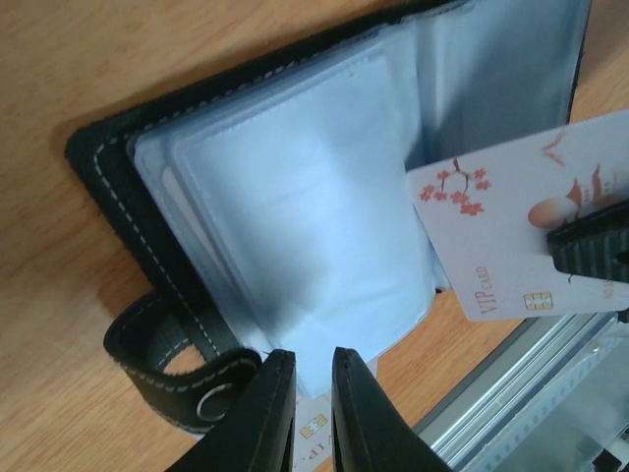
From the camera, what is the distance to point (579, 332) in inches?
10.99

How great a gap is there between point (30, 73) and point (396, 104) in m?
0.073

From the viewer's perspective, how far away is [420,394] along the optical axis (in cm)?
19.9

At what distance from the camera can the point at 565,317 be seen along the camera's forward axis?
0.251 meters

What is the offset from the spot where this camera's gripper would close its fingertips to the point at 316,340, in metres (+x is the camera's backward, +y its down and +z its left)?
(-0.017, -0.002, -0.001)

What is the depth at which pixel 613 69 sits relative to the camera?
0.153 meters

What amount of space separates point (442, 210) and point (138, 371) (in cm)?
8.9

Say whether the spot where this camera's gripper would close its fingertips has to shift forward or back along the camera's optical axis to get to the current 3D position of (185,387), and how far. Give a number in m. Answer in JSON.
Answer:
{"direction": "back", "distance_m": 0.020}

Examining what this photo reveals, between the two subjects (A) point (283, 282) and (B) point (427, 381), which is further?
(B) point (427, 381)

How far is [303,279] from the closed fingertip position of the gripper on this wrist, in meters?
0.022

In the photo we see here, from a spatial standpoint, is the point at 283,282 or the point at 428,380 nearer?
the point at 283,282

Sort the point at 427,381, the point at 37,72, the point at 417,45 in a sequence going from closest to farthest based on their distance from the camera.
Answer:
the point at 37,72 < the point at 417,45 < the point at 427,381

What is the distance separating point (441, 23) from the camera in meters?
0.089

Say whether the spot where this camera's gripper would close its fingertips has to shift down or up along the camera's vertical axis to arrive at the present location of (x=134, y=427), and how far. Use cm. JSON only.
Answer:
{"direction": "down", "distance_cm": 2.3}

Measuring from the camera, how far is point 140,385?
80mm

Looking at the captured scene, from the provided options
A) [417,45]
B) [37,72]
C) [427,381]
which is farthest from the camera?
[427,381]

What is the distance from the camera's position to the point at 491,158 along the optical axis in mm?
99

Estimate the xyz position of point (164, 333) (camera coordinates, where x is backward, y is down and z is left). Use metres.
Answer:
(-0.095, 0.025, 0.036)

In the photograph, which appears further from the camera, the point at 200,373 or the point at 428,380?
the point at 428,380

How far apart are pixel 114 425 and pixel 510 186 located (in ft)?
0.424

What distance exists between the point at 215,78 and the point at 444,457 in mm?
275

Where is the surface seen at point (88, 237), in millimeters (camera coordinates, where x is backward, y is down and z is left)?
(-82, 1, 48)

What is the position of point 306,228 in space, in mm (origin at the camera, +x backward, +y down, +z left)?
(-92, -1, 1)

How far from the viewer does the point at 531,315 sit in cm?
14.6

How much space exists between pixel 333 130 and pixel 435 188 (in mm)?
39

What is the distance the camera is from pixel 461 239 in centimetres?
12.2

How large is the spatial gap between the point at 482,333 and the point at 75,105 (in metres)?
0.204
